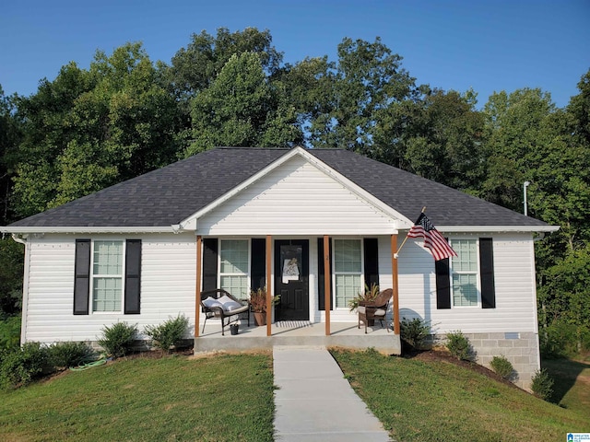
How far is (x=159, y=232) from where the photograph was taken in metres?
11.4

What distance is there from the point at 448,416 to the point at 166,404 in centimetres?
422

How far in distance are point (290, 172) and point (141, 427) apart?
6.41 m

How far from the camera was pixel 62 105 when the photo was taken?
23.7m

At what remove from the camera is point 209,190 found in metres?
13.0

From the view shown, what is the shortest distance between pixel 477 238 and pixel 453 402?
19.6 ft

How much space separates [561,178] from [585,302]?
617 centimetres

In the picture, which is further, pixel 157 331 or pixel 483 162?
pixel 483 162

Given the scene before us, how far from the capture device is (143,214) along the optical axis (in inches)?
459

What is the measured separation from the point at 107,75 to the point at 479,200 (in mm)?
23273

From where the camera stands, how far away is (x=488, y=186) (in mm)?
23797

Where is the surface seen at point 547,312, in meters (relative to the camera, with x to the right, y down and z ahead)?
(12.37, 4.50, 22.08)

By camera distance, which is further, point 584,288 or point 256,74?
point 256,74

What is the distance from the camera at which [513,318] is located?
39.1 ft

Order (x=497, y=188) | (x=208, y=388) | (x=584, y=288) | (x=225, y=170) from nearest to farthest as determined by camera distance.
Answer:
(x=208, y=388)
(x=225, y=170)
(x=584, y=288)
(x=497, y=188)

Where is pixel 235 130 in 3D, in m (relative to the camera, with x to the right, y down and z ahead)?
(-3.08, -4.71, 23.34)

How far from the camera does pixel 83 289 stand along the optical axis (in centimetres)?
1110

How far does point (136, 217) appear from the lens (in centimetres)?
1146

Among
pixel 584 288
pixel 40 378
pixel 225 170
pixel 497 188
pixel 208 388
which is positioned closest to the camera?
pixel 208 388

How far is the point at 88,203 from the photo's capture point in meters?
12.1

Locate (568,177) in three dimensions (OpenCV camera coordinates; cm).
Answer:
(1368, -219, 2252)

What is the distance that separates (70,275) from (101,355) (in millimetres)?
2127

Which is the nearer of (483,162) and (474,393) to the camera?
(474,393)
